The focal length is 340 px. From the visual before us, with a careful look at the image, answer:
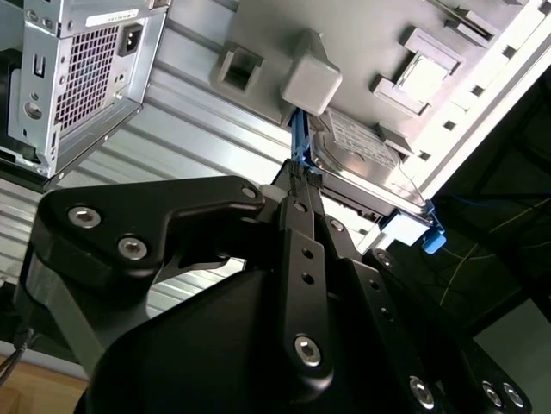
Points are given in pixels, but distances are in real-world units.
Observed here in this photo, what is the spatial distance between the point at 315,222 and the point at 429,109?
26.6 cm

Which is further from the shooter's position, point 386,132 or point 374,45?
point 386,132

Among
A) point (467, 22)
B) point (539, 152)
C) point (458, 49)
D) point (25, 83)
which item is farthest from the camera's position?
point (539, 152)

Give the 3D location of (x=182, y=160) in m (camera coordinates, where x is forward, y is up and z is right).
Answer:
(0.392, 0.051, -0.105)

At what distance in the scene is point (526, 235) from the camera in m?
1.399

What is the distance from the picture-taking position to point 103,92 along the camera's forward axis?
0.280 meters

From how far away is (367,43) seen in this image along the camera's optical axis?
309 millimetres

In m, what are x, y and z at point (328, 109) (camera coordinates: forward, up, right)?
(0.320, 0.090, 0.051)

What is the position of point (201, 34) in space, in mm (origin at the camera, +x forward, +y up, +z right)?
(317, 160, -68)

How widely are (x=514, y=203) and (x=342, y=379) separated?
1.550 meters

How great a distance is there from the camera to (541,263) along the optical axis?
1.472 m

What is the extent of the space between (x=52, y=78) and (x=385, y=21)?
265 mm

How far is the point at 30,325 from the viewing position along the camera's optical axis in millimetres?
81

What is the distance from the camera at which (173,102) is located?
35.5 cm

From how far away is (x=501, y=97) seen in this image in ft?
1.104

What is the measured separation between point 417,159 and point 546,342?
1.567 metres

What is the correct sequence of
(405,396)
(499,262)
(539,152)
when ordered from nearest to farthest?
1. (405,396)
2. (539,152)
3. (499,262)

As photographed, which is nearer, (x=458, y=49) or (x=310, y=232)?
(x=310, y=232)

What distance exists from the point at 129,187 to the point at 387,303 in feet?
0.242

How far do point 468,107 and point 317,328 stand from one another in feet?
1.163

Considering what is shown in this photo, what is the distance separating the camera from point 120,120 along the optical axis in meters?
0.309

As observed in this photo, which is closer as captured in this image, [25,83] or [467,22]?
[25,83]

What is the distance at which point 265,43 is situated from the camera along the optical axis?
1.034 feet
